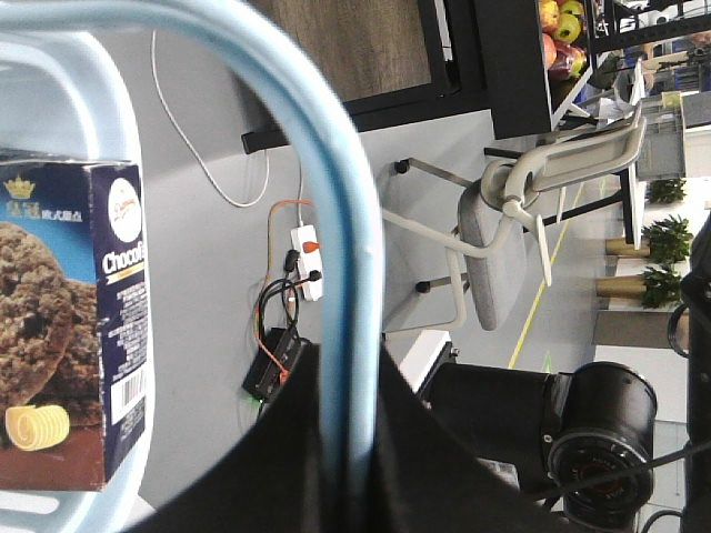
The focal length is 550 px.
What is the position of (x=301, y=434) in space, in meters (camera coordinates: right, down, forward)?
(-0.006, 0.028, 0.080)

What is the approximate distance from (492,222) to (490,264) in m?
0.128

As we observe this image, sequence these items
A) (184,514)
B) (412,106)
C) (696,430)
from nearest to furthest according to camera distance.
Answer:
(184,514), (696,430), (412,106)

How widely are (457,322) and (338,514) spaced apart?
175.7 cm

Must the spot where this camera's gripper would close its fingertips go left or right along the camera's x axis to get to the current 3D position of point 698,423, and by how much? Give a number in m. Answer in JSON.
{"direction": "right", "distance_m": 0.228}

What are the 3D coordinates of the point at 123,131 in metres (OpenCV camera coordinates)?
(-0.085, -0.043, 0.213)

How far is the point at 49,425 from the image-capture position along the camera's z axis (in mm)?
194

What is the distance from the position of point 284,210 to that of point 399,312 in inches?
31.36

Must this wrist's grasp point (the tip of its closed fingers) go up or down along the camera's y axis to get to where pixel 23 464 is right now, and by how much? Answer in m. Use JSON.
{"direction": "down", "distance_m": 0.051}

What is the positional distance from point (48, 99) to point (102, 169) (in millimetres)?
34

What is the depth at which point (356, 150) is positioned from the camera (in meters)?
0.080

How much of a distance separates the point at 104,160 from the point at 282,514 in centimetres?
18.0

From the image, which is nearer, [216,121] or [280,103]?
[280,103]

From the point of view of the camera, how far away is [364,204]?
8.1 centimetres

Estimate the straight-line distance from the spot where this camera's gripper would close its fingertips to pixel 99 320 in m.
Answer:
0.112

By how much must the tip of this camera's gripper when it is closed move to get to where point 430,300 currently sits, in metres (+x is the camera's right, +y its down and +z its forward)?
(0.383, 0.226, 2.276)

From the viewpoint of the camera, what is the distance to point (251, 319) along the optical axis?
4.651 ft

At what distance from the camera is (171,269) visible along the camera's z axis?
1.206 m

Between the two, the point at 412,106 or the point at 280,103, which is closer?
the point at 280,103

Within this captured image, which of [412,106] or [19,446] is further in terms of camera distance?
[412,106]

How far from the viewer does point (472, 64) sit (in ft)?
3.431

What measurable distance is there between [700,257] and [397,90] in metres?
0.916

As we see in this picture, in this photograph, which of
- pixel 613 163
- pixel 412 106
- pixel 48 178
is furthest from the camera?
pixel 613 163

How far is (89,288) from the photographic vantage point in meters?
0.191

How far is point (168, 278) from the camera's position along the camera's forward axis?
3.936 ft

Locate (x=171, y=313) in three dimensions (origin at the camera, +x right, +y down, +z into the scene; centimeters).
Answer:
(-37.5, 15.7, 120.5)

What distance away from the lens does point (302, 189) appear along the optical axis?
1644 millimetres
